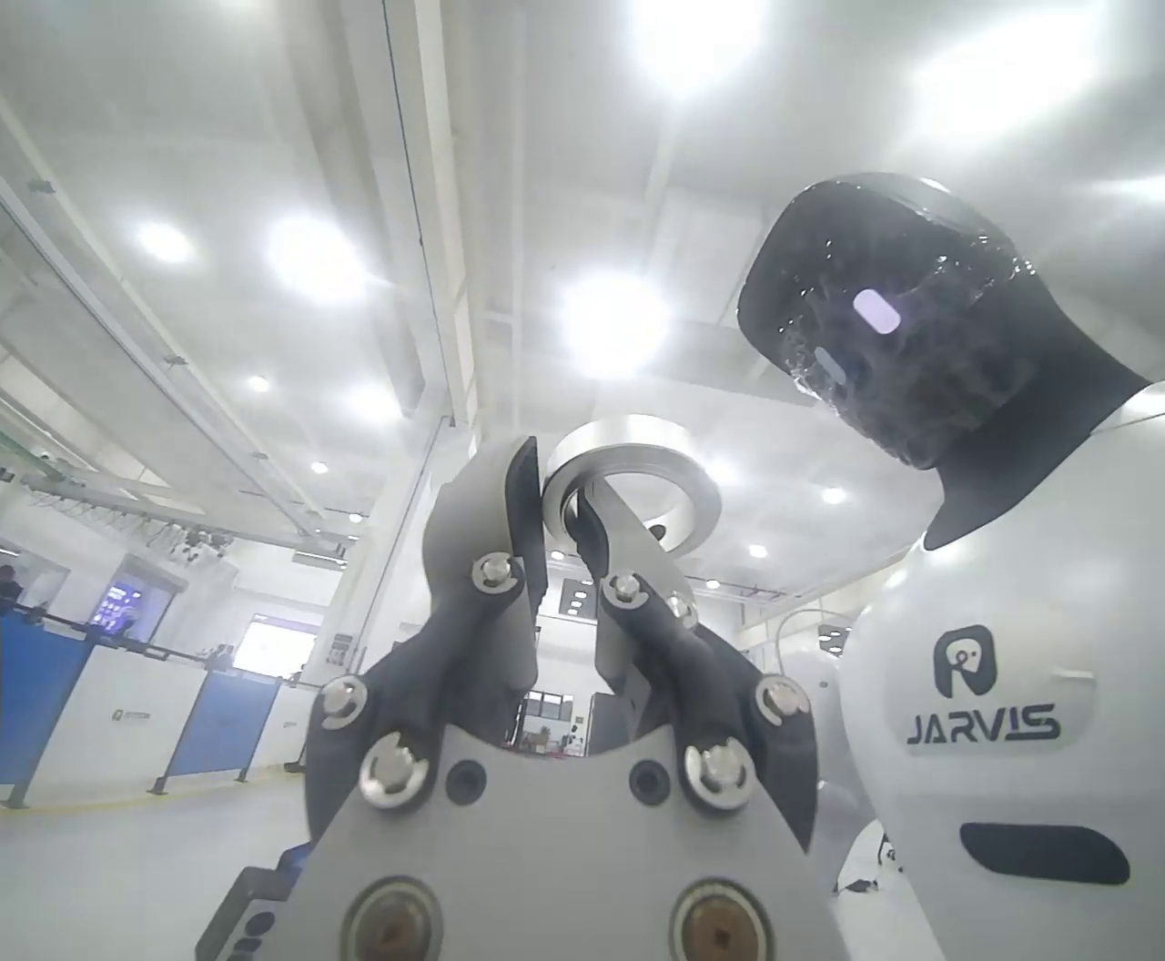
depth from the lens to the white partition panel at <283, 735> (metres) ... 4.64
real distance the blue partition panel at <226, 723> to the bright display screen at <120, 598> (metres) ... 2.74
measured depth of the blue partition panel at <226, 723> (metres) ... 3.81
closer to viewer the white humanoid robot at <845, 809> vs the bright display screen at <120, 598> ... white humanoid robot
